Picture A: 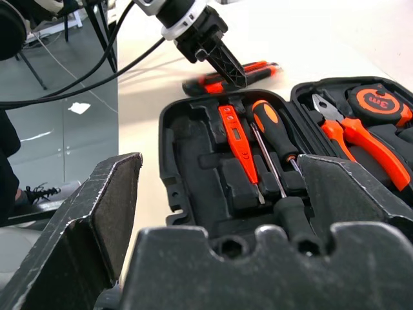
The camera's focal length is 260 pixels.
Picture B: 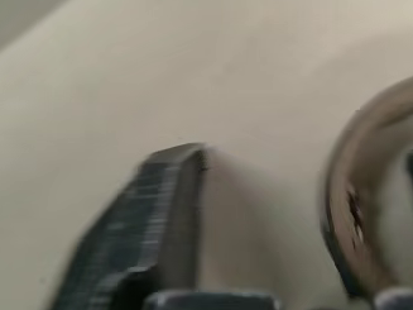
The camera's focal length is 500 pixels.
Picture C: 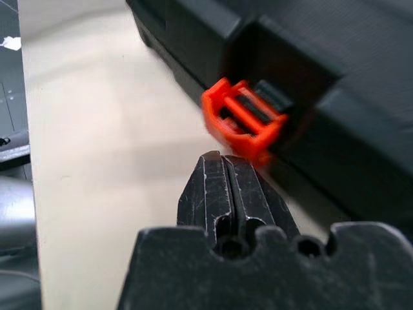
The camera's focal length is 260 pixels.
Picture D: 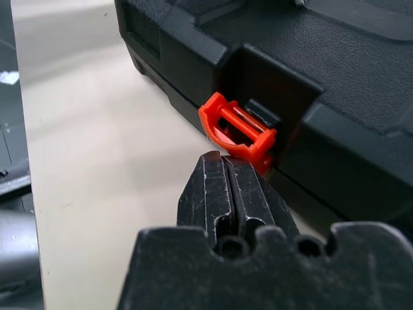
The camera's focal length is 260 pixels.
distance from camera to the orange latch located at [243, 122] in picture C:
9.5 cm
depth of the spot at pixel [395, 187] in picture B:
10.4 cm
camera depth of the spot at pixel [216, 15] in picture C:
8.9 cm
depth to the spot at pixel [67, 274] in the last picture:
10.9 cm
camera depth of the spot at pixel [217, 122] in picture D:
11.0 cm
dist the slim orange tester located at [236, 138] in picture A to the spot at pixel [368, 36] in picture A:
36.3 cm
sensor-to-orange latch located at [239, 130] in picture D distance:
10.5 cm
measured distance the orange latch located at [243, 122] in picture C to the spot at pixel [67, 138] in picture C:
9.5 cm
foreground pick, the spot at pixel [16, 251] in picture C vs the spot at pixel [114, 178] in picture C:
The spot at pixel [114, 178] in picture C
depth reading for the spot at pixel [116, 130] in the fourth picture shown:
14.8 cm
